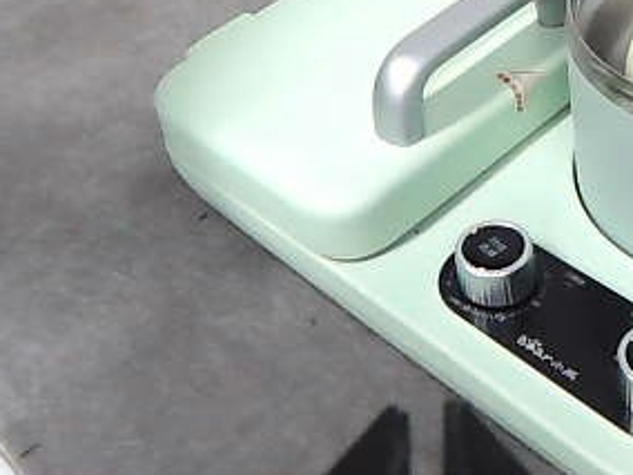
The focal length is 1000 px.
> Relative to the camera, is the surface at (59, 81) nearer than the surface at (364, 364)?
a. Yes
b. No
b. No
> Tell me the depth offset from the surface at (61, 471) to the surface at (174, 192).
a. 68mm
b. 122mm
b. 122mm
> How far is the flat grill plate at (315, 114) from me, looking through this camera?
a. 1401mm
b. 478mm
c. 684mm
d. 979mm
b. 478mm
